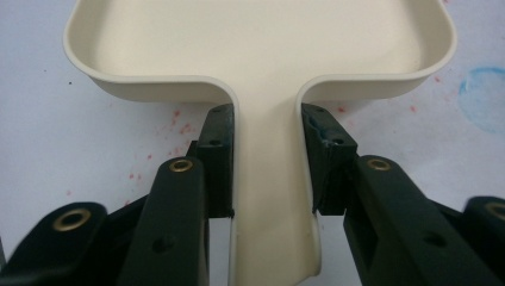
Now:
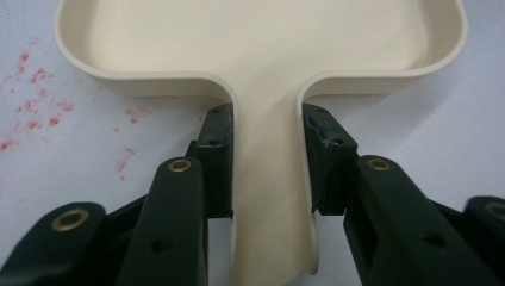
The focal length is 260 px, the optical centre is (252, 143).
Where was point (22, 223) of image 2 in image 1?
hidden
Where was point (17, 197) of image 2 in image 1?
hidden
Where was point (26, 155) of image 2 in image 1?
hidden
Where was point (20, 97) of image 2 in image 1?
[170, 143]
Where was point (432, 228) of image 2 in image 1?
on the gripper
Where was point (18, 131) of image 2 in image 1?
hidden
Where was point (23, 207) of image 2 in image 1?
hidden
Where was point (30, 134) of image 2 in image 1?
hidden
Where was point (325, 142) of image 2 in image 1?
on the gripper
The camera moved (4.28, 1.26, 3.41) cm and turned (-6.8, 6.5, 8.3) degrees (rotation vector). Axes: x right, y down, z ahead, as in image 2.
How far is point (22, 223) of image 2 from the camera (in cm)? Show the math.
In image 1: hidden, so can't triangulate
Depth by eye ≈ 11.6 cm
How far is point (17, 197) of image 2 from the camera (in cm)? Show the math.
In image 1: hidden, so can't triangulate
Depth by eye ≈ 11.9 cm
